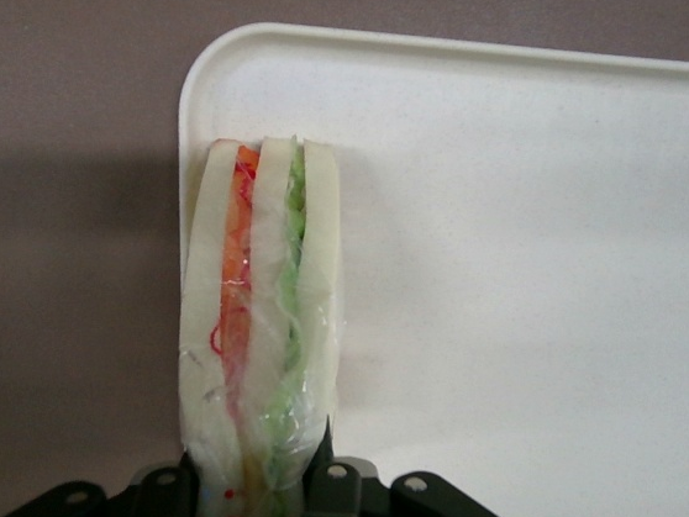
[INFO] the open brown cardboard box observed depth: Open brown cardboard box not found
